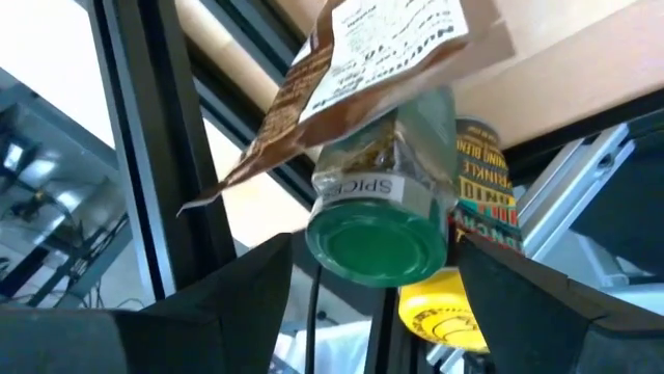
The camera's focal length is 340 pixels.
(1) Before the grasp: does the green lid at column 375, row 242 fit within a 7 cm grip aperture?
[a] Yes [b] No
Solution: a
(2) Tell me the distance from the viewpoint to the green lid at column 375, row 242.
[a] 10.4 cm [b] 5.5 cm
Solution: a
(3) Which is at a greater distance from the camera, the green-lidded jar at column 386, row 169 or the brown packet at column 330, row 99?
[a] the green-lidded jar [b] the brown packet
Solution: a
